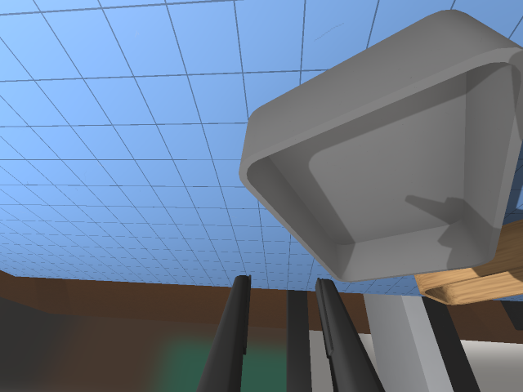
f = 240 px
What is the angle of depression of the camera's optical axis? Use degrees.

~39 degrees

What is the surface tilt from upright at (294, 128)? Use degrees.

~0 degrees

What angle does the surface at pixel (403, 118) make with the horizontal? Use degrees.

~0 degrees

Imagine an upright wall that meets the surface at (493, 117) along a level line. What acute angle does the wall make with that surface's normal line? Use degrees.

~90 degrees

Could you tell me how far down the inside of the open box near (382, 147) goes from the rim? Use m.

~0.048 m

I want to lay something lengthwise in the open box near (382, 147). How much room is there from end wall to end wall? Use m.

~0.219 m

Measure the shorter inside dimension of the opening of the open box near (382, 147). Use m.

~0.139 m

